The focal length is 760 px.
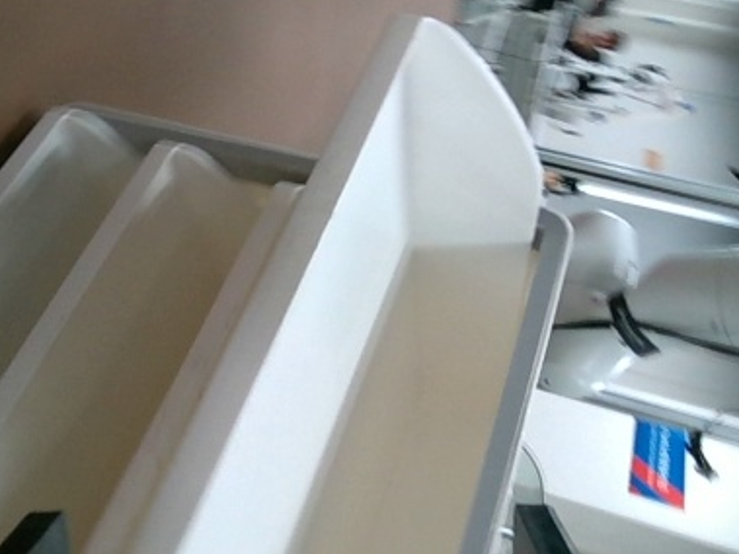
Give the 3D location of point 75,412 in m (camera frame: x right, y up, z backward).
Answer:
(-0.137, -0.063, -0.350)

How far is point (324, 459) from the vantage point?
0.309 meters

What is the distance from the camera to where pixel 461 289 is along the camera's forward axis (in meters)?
0.360

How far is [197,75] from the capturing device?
55.7 centimetres

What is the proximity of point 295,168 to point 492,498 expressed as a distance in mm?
181

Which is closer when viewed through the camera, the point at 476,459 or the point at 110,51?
the point at 476,459

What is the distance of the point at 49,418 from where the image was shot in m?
0.333

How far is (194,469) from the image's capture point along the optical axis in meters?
0.214

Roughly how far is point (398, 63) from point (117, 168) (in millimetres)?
190

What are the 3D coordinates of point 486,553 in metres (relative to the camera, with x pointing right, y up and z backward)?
(0.041, -0.097, -0.273)

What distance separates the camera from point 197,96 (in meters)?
0.567

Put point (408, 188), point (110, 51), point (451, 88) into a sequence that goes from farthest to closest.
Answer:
1. point (110, 51)
2. point (408, 188)
3. point (451, 88)

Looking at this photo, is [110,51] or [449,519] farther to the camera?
[110,51]

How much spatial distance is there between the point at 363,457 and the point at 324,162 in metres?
0.131

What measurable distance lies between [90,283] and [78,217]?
9.3cm

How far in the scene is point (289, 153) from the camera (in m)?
0.378

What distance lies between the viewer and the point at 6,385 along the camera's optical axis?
0.311 m

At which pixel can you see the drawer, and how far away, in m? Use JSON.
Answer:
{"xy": [388, 346], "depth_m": 0.344}
